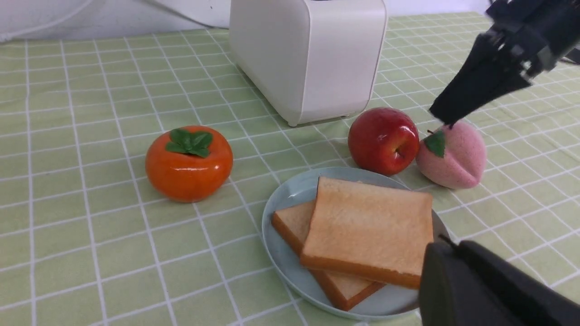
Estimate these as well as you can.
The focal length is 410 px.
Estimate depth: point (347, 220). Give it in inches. 15 inches or so.
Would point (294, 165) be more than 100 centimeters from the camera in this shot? No
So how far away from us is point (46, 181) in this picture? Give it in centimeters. Roughly 41 centimeters from the viewpoint.
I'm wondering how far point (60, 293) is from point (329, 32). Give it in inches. I'd say 14 inches.
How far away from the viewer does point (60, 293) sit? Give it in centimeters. It's roughly 32 centimeters from the lens.
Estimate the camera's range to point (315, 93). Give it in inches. Approximately 19 inches.
